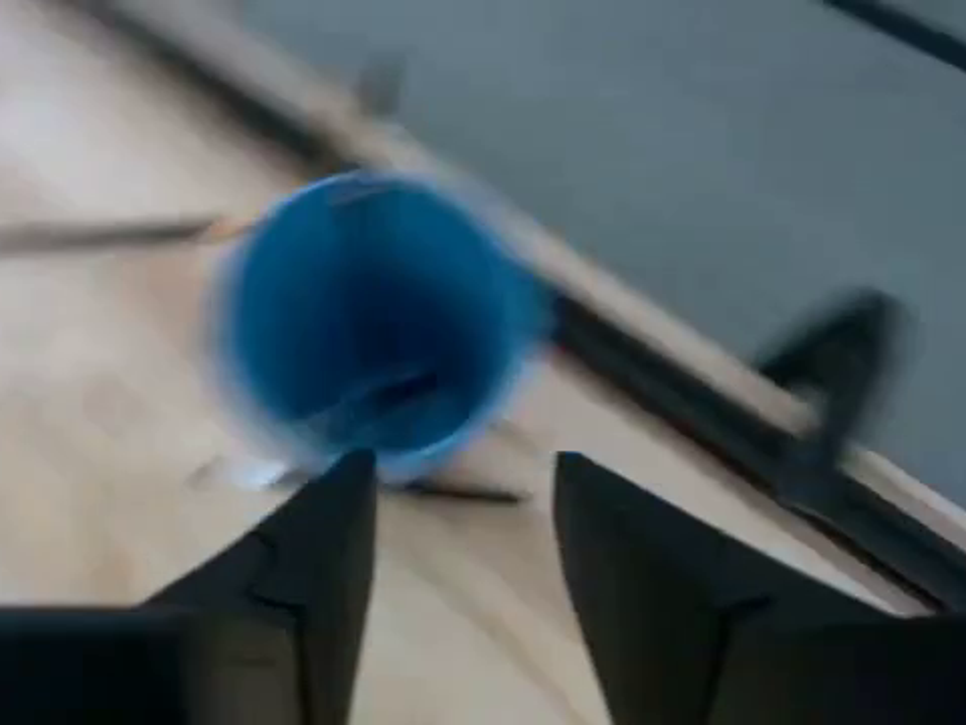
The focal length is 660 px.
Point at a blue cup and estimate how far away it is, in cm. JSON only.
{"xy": [385, 311], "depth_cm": 24.1}
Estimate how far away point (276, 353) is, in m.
0.206
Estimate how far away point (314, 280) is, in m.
0.211
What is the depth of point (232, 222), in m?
0.329
